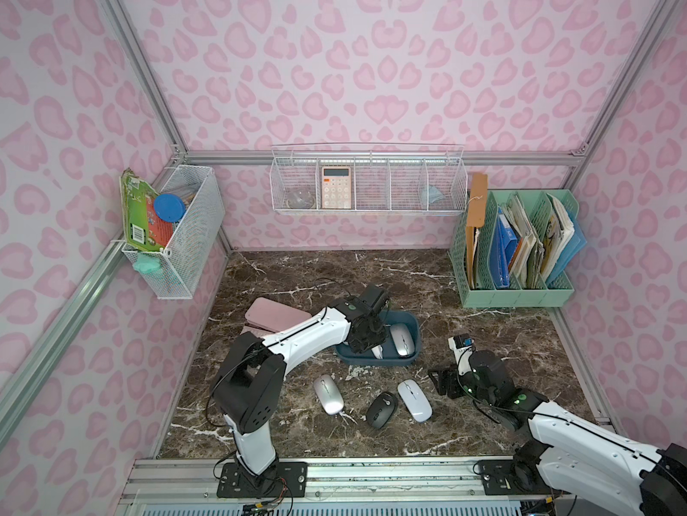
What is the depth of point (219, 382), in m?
0.495
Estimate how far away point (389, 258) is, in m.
1.200
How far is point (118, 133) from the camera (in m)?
0.735
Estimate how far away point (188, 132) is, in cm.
92.4
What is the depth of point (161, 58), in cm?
78.5
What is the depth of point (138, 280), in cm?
78.7
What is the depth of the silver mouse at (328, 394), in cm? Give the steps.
Actual span: about 11.6 cm
Edge pixels: (319, 374), (338, 413)
Span in the image = sqrt((338 - 319)^2 + (413 - 374)^2) = 43 px
Focal length: about 320 px
Distance from the camera = focal length * actual span / span in the image = 320 * 11.6 / 43 = 86.3 cm
